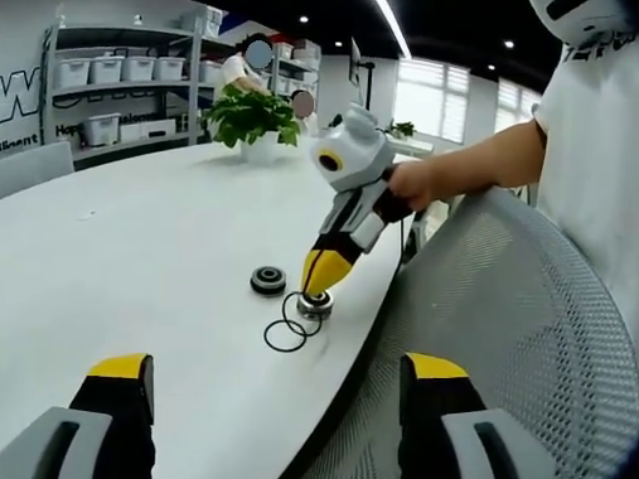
If you measured from the camera, would point column 125, row 34 or point column 310, row 177 be closer?
Pretty sure it's point column 310, row 177.

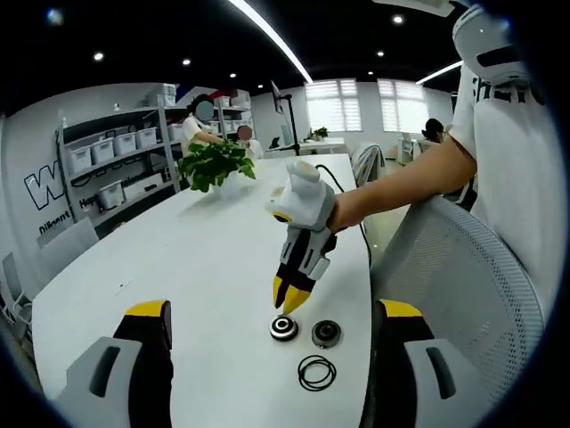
If you measured from the camera, would point column 278, row 174 or point column 226, row 319 be closer?
Pretty sure it's point column 226, row 319.

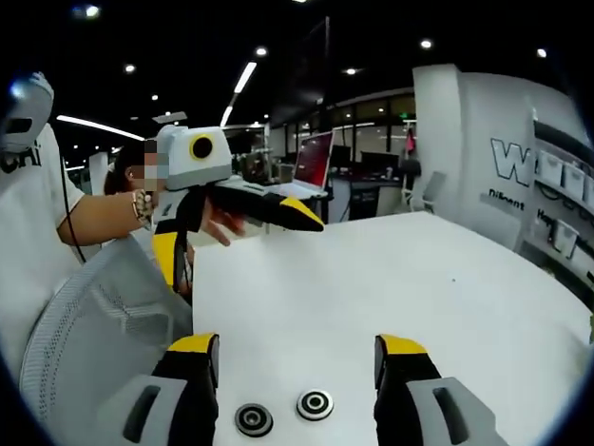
If you measured from the camera, would point column 454, row 176 or point column 425, row 146 be closer?
Pretty sure it's point column 454, row 176.

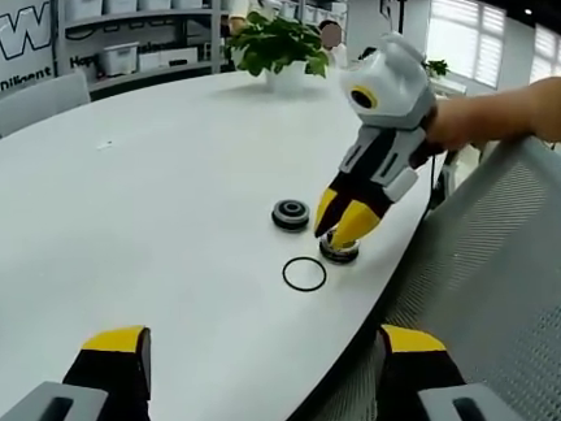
If you measured from the camera, would point column 192, row 174 or point column 143, row 12 be closer?
Pretty sure it's point column 192, row 174.

